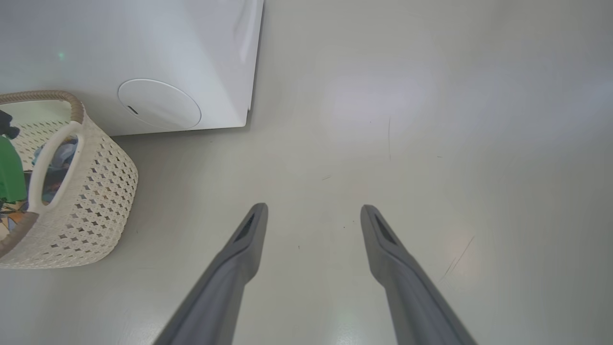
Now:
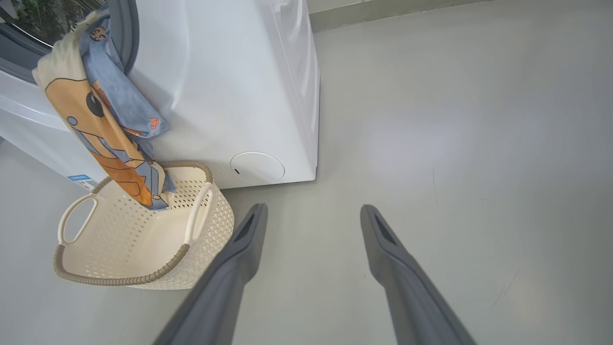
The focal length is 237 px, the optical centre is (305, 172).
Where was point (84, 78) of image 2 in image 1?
out of view
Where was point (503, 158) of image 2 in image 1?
[466, 109]
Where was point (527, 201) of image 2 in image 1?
[488, 158]
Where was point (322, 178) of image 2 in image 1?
[255, 125]
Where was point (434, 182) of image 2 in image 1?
[388, 133]
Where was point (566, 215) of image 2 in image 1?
[526, 176]
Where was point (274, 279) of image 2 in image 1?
[186, 250]
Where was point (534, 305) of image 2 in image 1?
[483, 276]
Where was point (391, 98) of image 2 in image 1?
[348, 30]
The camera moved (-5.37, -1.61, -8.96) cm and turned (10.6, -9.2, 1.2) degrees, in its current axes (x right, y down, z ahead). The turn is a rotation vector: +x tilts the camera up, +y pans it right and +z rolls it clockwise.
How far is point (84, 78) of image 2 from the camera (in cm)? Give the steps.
In image 1: out of view, so can't triangulate
Depth by eye: about 29.9 cm
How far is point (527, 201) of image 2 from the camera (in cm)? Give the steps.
In image 1: (488, 158)
Lens distortion: too large to triangulate
Depth by eye: about 37.2 cm
